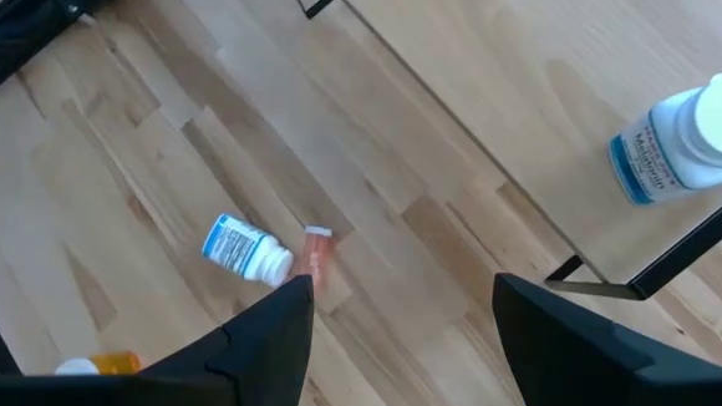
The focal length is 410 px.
Q: What is the two-direction offset between the gripper axis and the blue label at [686, 138]? Use a full sentence.
A: The horizontal and vertical correction to target the blue label at [686, 138] is 5.4 inches to the right and 1.0 inches up.
Q: Is the pink vial at [318, 250] within a radius of 8 inches around the gripper fingertips? (Y/N)
A: N.
Q: Align with the white bottle at [245, 249]: left or right? Use a full sentence.
A: Relative to the end effector, the white bottle at [245, 249] falls on the left.
